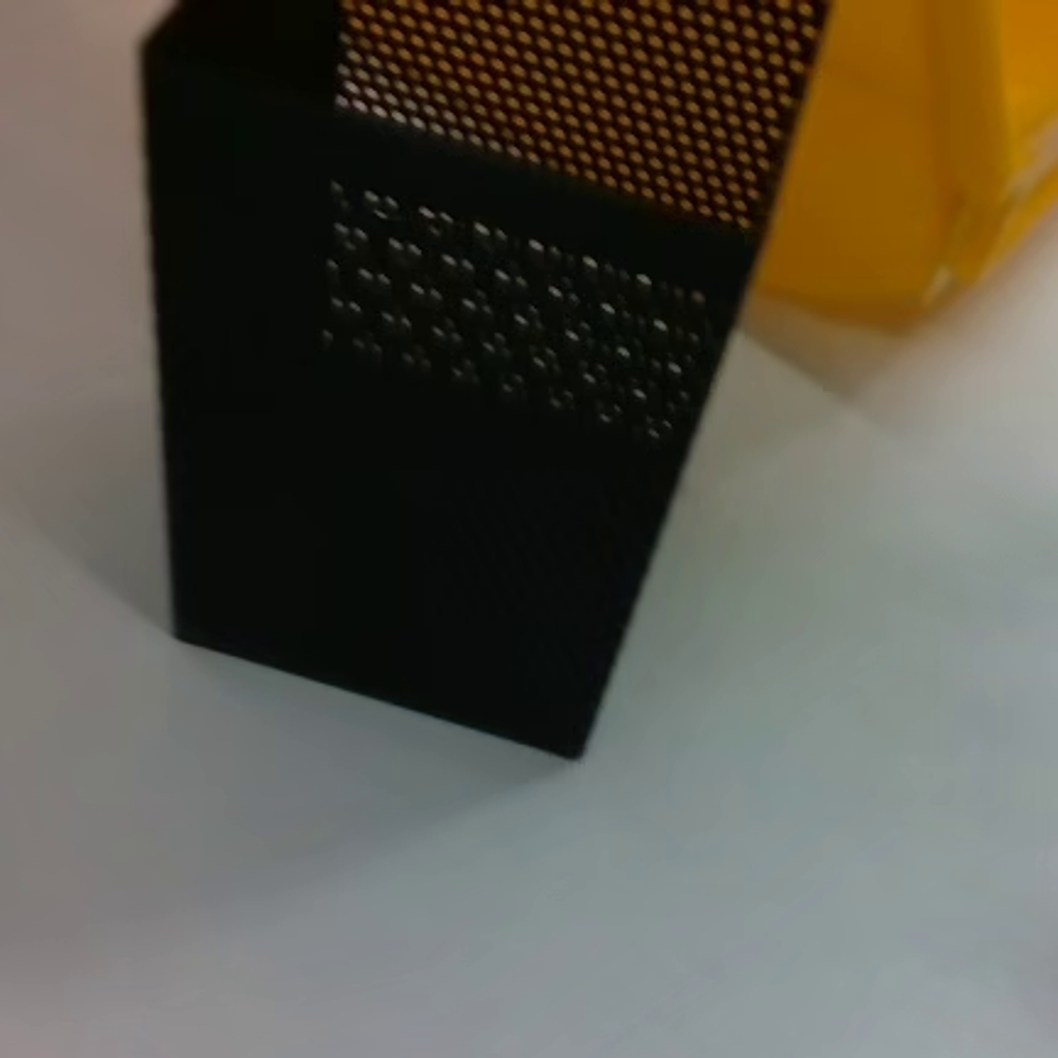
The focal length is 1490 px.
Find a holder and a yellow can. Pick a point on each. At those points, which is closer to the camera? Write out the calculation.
Holder: at (468, 417), depth ≈ 19.5 cm
Yellow can: at (980, 148), depth ≈ 27.0 cm
Comparison: 19.5 < 27.0
Closer: holder
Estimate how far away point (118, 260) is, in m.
0.302
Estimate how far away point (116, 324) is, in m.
0.292
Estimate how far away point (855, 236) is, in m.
0.302
